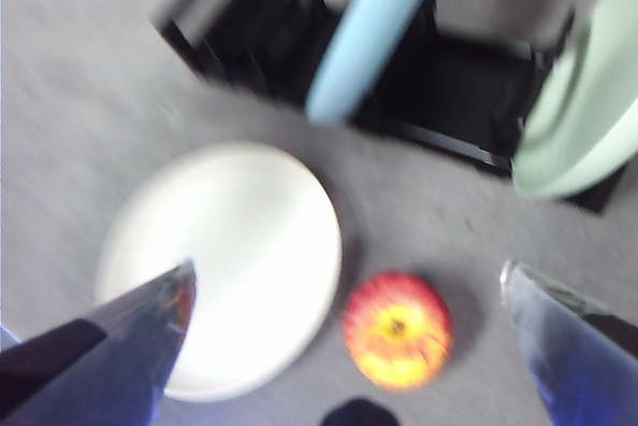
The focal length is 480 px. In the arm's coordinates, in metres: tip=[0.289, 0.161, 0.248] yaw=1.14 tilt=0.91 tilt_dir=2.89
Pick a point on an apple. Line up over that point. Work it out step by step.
Apple: at (397, 320)
Going straight down, the gripper lands at: (414, 371)
Gap right in the picture ≈ -0.008 m
Gap up in the picture ≈ 0.028 m
Picture right, in the arm's axes = (cos(yaw), sin(yaw)) = (cos(1.14), sin(1.14)) = (0.418, 0.909)
Picture up, in the arm's axes = (-sin(yaw), cos(yaw)) = (-0.909, 0.418)
Move = gap right * picture right + gap up * picture up = -0.008 * (0.418, 0.909) + 0.028 * (-0.909, 0.418) = (-0.029, 0.004) m
Goal = tip + move = (0.289, 0.161) + (-0.029, 0.004) = (0.260, 0.165) m
Length of the move = sqrt((-0.029)^2 + 0.004^2) = 0.029 m
Already lined up (within 0.02 m)? 0.029 >= 0.02, so no
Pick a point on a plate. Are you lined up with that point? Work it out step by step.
Plate: at (240, 209)
Going straight down, the gripper lands at: (414, 371)
Gap right in the picture ≈ -0.147 m
Gap up in the picture ≈ 0.140 m
Picture right, in the arm's axes = (cos(yaw), sin(yaw)) = (cos(1.14), sin(1.14)) = (0.418, 0.909)
Picture up, in the arm's axes = (-sin(yaw), cos(yaw)) = (-0.909, 0.418)
Move = gap right * picture right + gap up * picture up = -0.147 * (0.418, 0.909) + 0.140 * (-0.909, 0.418) = (-0.189, -0.075) m
Goal = tip + move = (0.289, 0.161) + (-0.189, -0.075) = (0.100, 0.086) m
Length of the move = sqrt((-0.189)^2 + (-0.075)^2) = 0.203 m
Lined up (within 0.02 m)? 0.203 >= 0.02, so no
